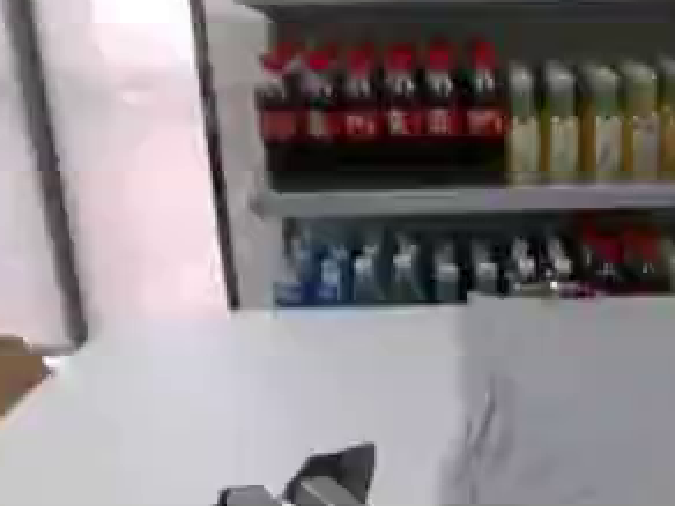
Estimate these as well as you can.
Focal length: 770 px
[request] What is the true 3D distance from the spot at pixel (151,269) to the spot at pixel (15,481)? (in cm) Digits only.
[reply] 176
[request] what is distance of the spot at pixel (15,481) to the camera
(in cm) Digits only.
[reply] 44
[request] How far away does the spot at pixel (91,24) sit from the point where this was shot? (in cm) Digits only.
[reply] 202
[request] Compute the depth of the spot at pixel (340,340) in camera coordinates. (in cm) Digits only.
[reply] 58
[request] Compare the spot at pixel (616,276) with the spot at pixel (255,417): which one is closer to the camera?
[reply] spot at pixel (255,417)
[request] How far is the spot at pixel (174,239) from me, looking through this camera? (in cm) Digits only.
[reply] 214
